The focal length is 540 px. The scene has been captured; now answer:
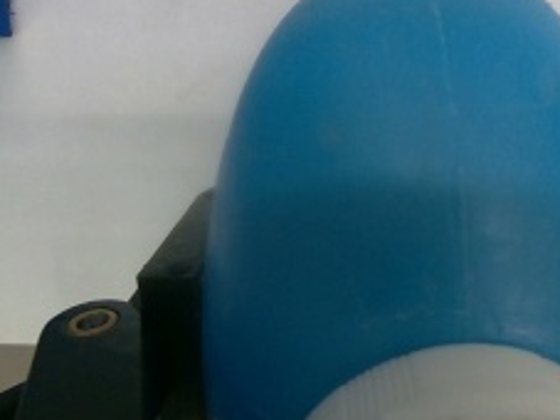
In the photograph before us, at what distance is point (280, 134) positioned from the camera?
0.08 meters

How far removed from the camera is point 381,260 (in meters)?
0.07

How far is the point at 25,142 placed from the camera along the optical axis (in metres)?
0.23

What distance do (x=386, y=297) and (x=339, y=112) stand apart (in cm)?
2.6

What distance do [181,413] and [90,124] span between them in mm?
169

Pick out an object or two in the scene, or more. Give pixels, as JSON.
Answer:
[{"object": "white collar", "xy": [467, 413]}]

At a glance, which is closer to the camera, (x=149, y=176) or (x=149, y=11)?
(x=149, y=11)

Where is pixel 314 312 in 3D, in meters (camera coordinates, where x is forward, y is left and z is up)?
(0.068, -0.004, -0.013)

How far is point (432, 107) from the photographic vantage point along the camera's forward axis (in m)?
0.07

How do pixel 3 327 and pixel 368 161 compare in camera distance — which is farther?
pixel 3 327

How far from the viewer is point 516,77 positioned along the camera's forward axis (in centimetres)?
7.4

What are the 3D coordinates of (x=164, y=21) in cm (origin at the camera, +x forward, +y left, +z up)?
(21.1, 4.4, 7.3)

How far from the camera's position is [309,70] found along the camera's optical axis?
0.08 meters

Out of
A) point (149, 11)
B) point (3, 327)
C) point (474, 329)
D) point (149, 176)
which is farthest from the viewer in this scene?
point (3, 327)

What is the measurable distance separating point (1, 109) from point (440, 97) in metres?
0.21

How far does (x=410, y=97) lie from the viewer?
7.2cm

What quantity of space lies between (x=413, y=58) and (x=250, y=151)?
0.03 m

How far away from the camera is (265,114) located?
0.08m
